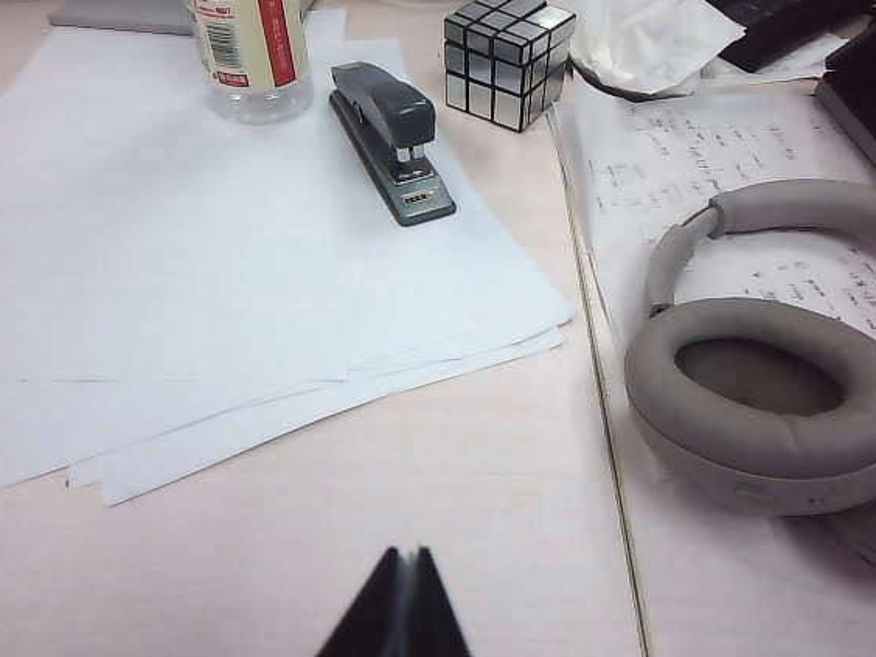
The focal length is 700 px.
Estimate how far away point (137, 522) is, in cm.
26.1
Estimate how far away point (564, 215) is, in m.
0.388
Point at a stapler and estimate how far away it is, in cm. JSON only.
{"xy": [389, 140], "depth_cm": 37.5}
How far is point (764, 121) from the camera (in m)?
0.453
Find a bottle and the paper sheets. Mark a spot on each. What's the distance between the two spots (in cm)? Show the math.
Bottle: pixel (243, 8), depth ≈ 38.5 cm
Paper sheets: pixel (201, 302), depth ≈ 33.6 cm
Offset across the image ≈ 15.8 cm
Depth offset = 38.5 − 33.6 = 4.9 cm
Distance = √(offset across the image² + depth offset²) = √(15.8² + 4.9²) = 16.5 cm
